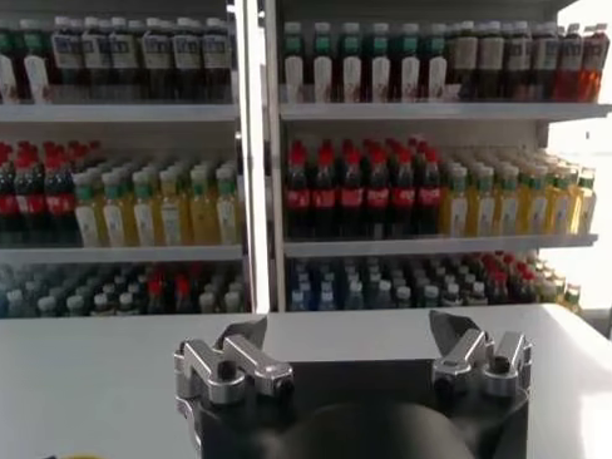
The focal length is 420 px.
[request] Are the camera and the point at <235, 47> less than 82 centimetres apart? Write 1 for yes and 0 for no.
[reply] 0
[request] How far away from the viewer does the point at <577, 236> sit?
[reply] The point at <577, 236> sits about 111.0 centimetres away.
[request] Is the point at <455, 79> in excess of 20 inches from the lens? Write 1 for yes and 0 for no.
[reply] 1
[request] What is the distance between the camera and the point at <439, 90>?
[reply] Approximately 107.3 centimetres.
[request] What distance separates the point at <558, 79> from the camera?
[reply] I'd say 106.3 centimetres.
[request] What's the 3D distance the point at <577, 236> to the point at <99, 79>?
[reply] It comes to 134.5 centimetres.
